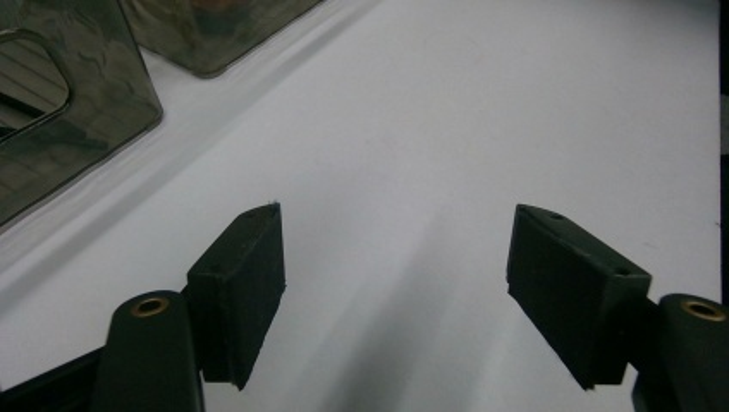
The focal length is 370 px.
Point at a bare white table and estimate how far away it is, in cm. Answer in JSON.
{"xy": [447, 129], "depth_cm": 20.6}
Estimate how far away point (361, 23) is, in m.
0.26
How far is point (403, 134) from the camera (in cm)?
20.0
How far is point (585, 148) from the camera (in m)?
0.21
